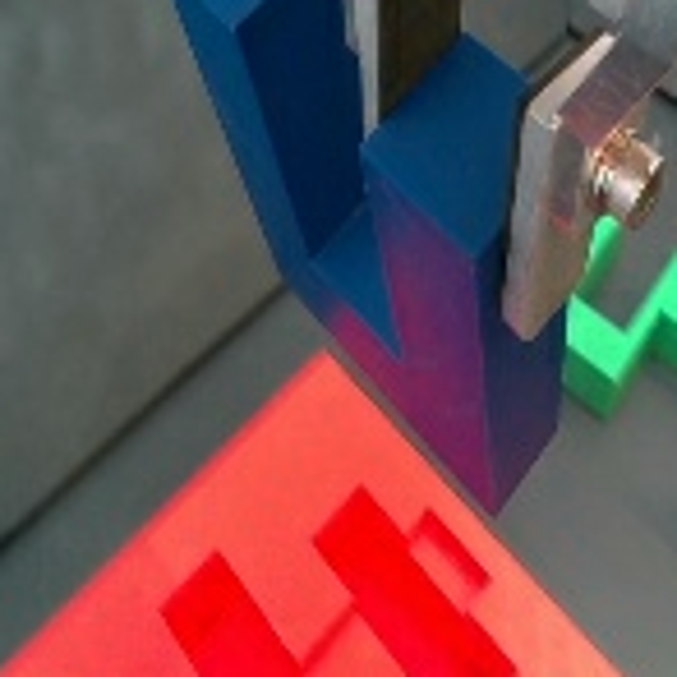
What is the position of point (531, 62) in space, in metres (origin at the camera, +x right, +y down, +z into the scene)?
(0.166, -0.178, 0.609)

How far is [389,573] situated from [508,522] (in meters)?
0.078

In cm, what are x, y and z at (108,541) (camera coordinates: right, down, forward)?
(-13.2, 8.8, 43.1)

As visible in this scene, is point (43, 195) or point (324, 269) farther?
point (43, 195)

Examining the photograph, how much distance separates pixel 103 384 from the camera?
0.457 metres

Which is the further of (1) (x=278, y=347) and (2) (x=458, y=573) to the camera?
(1) (x=278, y=347)

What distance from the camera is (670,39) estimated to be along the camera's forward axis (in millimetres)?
104

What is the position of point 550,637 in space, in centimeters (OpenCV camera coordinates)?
(9.7, 10.3, 31.8)

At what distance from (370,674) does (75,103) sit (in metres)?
0.303

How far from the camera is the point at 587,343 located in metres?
0.425

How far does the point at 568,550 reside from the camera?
395mm

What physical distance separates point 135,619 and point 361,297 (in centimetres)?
19.4

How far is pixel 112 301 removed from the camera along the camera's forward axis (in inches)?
18.09

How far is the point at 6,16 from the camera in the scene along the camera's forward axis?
43.5 centimetres

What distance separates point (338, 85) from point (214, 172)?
0.965ft

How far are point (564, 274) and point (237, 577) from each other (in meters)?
0.278

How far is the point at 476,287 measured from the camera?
13.9cm

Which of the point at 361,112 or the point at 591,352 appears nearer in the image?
the point at 361,112

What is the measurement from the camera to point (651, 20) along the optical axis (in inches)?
4.13

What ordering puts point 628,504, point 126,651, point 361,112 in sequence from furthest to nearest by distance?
1. point 628,504
2. point 126,651
3. point 361,112

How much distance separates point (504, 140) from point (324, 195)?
0.086 meters

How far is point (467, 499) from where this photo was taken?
417 millimetres

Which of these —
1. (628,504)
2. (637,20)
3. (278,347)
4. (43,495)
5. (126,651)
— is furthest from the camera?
(278,347)
